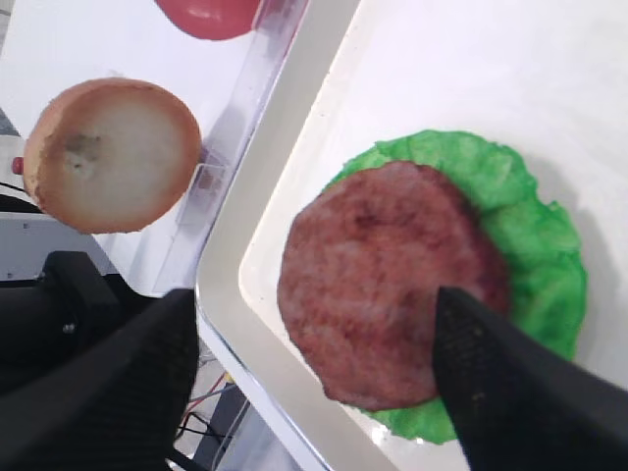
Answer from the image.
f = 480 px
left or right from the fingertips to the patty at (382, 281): right
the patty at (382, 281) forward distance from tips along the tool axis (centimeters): 4
